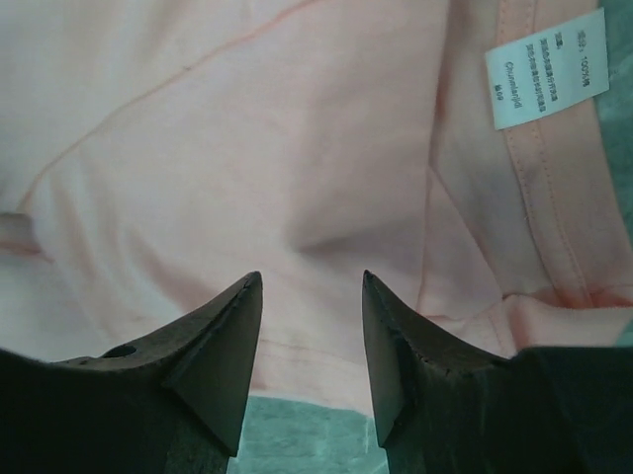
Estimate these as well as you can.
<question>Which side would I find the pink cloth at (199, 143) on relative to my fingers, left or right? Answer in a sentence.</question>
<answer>In the photo, the pink cloth is found to the left of the gripper.</answer>
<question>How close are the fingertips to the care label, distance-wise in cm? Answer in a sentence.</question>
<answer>The care label sits 10.6 cm from the gripper's fingertips.</answer>
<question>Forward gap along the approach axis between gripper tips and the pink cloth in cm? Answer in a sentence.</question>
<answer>Moving straight along its axis, the tool tip reaches the level of the pink cloth after 6.0 cm.</answer>
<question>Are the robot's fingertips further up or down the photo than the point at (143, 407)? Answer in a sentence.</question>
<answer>The robot's fingertips are further up in the photo.</answer>
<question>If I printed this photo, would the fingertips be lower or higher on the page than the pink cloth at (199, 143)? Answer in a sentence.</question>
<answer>The fingertips are lower in the photo.</answer>
